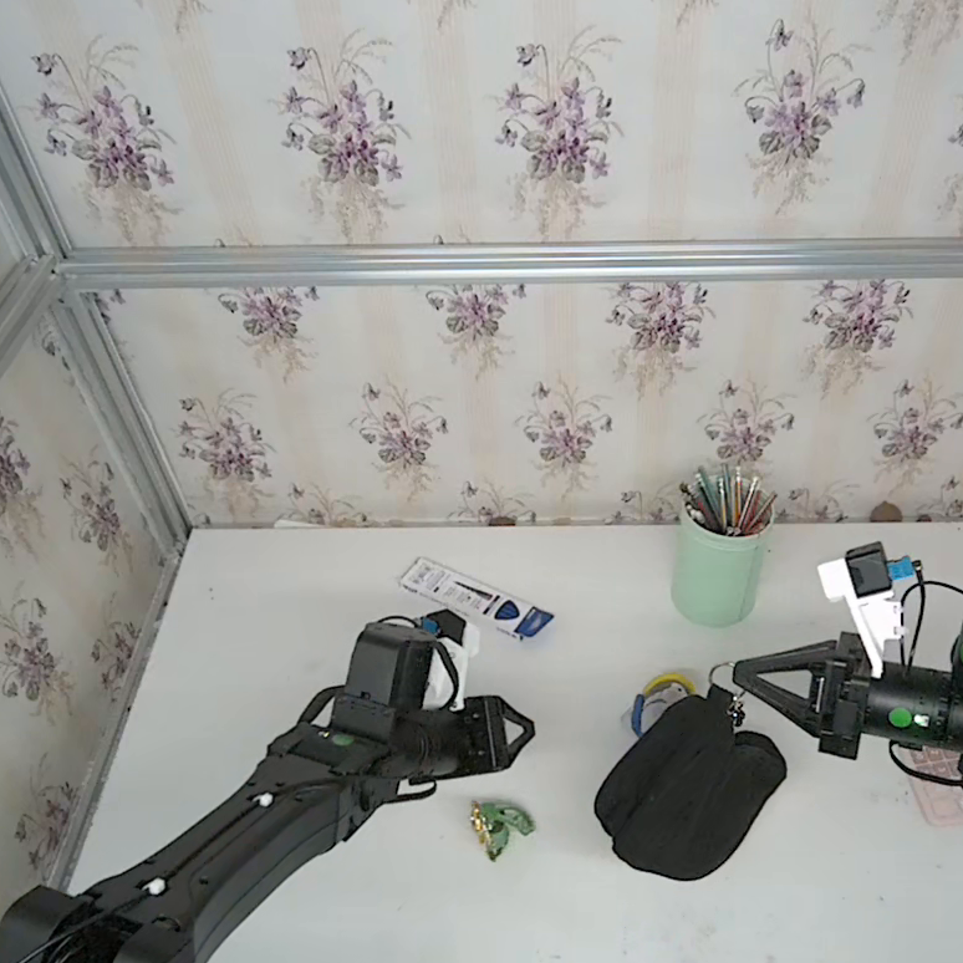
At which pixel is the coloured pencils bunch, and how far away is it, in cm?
(733, 505), 107.1 cm
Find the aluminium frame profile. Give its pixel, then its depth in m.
(67, 264), 0.950 m
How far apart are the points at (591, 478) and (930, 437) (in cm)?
44.5
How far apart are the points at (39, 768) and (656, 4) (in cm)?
97.4
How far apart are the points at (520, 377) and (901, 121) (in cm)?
48.8
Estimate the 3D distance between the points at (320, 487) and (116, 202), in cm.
41.2
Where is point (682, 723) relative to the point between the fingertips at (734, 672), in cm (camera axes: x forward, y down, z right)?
3.6, 4.4, -3.7
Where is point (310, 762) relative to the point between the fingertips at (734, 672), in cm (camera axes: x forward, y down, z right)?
-9.1, 5.5, -30.5
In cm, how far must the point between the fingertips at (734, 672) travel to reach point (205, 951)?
41.4
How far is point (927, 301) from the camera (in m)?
1.042
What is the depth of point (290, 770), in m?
0.606
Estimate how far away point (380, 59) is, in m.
0.845
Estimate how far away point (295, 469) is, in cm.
120.5
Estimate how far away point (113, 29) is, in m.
0.816
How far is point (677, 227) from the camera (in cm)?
97.3
